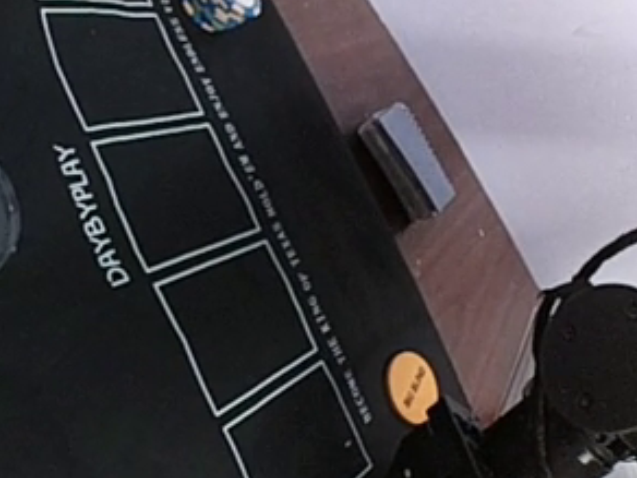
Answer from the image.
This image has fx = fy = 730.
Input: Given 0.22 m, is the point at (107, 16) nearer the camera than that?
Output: no
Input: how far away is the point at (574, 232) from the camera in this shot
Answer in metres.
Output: 0.759 m
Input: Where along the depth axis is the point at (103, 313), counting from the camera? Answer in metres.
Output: 0.315 m
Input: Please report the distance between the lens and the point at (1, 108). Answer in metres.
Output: 0.308 m
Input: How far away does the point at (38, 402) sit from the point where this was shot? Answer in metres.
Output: 0.270 m
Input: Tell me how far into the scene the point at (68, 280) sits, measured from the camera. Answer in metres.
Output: 0.307 m
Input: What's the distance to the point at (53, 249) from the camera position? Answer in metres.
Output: 0.306 m
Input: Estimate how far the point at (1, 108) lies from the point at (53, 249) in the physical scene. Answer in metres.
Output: 0.071 m
